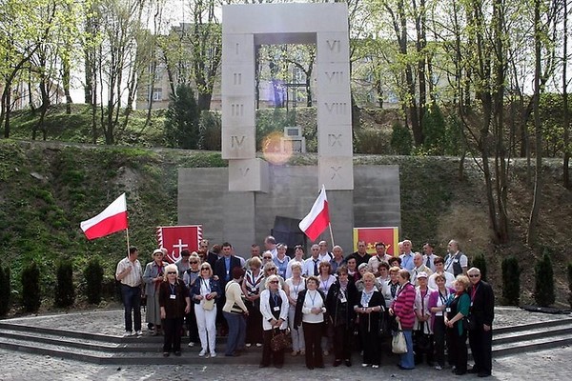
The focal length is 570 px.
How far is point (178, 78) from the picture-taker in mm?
37781

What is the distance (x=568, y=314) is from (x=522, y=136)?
450 inches

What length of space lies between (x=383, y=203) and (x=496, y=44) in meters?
6.74

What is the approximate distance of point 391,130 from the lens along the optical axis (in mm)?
32312

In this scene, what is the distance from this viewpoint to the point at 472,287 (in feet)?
30.5

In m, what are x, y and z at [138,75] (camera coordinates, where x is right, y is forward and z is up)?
(-8.60, 33.25, 6.71)

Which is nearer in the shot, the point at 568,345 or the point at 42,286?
the point at 568,345

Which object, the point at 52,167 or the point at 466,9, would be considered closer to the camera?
the point at 466,9

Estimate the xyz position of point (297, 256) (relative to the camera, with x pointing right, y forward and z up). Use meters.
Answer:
(0.23, 10.93, -1.27)

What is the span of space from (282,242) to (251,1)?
21725mm

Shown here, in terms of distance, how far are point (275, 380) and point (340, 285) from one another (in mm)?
1898

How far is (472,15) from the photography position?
61.8ft

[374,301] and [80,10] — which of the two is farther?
[80,10]

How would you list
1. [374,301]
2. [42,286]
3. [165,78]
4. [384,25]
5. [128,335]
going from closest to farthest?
[374,301], [128,335], [42,286], [384,25], [165,78]

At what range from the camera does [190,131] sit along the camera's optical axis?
95.2ft

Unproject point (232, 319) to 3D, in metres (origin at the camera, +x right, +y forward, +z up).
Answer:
(-0.95, 10.05, -2.28)

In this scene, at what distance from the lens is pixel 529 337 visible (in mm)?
11812

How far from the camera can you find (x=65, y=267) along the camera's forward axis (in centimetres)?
1667

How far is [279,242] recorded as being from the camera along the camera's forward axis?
16938mm

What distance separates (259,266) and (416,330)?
116 inches

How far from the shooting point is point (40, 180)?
22.6 meters

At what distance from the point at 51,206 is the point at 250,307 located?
13779 mm

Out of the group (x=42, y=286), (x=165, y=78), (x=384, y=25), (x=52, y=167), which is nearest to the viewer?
(x=42, y=286)
